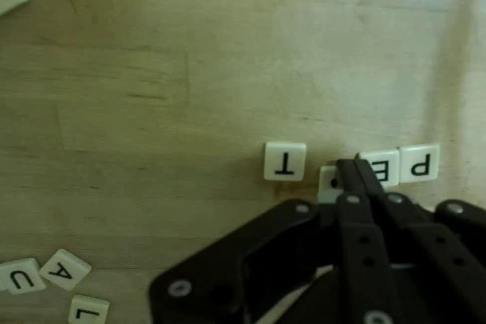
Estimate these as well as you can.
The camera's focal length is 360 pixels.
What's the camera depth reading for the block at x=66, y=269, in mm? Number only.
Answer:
186
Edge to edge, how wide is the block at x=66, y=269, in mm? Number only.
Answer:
19
